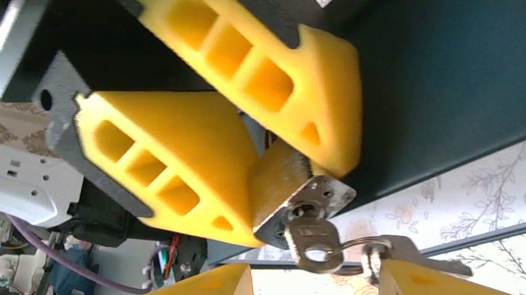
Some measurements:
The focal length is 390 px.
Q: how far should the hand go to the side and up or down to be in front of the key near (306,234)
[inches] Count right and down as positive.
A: [-0.1, -0.3]
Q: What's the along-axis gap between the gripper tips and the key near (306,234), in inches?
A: 0.3
